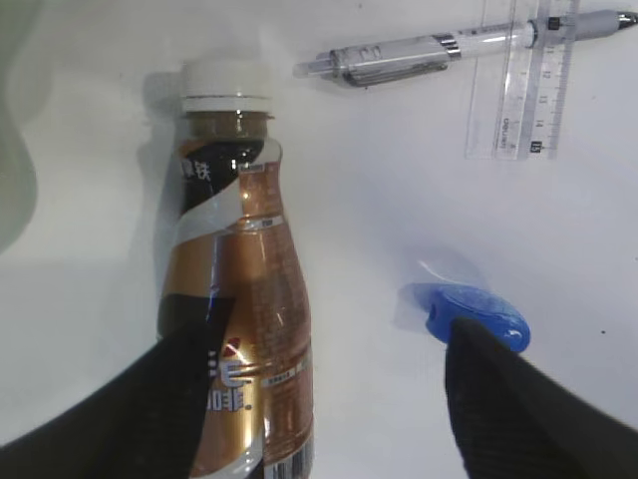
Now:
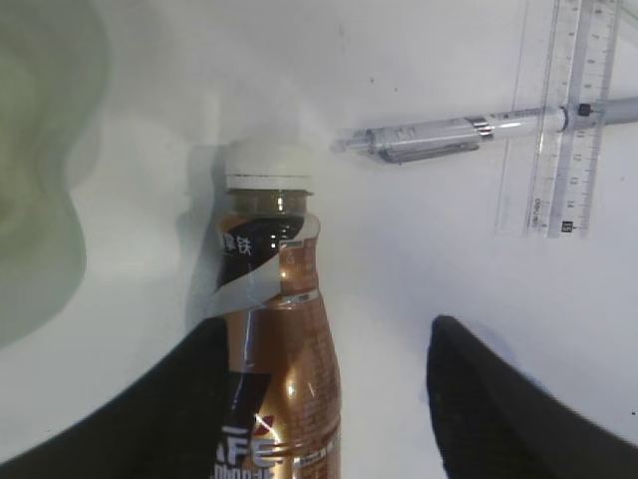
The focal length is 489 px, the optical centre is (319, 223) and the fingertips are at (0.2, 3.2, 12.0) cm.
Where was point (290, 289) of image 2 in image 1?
[253, 213]
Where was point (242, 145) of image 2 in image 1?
[196, 65]
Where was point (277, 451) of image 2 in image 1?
[246, 371]
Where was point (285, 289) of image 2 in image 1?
[247, 214]
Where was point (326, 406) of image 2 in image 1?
[294, 328]
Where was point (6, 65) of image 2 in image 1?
out of view
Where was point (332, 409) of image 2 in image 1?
[301, 331]
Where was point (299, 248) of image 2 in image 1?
[260, 173]
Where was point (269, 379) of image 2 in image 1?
[234, 303]
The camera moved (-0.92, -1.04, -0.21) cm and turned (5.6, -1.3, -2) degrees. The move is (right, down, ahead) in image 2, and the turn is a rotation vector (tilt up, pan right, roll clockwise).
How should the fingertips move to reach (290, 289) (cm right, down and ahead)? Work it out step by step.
Match in image 1: (253, 213)
Lens distortion: small
With the camera's turn undone = (253, 213) rotated by (-5.6, 1.3, 2) degrees = (264, 259)
Parallax in y = 259 - 289 = -30 px
Pixels from centre = 259 - 223 = 36 px
Depth = (focal length × move down - pixels from centre × move ahead) / parallax = (489 × (-1.04) - 36 × (-0.21)) / (-30) = (-508.56 - (-7.56)) / (-30) = -501 / (-30) = 16.7 cm
Right of the camera = (x - centre x) × depth / focal length = (290 - 319) × 16.7 / 489 = -1.0 cm
Down from the camera = (y - centre y) × depth / focal length = (289 - 223) × 16.7 / 489 = 2.3 cm
Offset = (right, down, depth) - fingertips = (-1.0, 2.3, 16.7) - (0.2, 3.2, 12.0) = (-1.2, -0.9, 4.7) cm
Would closing now pinch that exact spot? no
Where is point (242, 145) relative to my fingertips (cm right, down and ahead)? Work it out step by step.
Match in image 1: (196, 65)
Lens distortion: small
With the camera's turn undone = (196, 65) rotated by (-5.6, 1.3, 2) degrees = (215, 113)
Parallax in y = 113 - 145 = -32 px
Pixels from centre = 113 - 223 = -110 px
Depth = (focal length × move down - pixels from centre × move ahead) / parallax = (489 × (-1.04) - (-110) × (-0.21)) / (-32) = (-508.56 - 23.1) / (-32) = -531.66 / (-32) = 16.6 cm
Right of the camera = (x - centre x) × depth / focal length = (242 - 319) × 16.6 / 489 = -2.6 cm
Down from the camera = (y - centre y) × depth / focal length = (145 - 223) × 16.6 / 489 = -2.6 cm
Offset = (right, down, depth) - fingertips = (-2.6, -2.6, 16.6) - (0.2, 3.2, 12.0) = (-2.8, -5.8, 4.6) cm
Would closing now pinch that exact spot? no
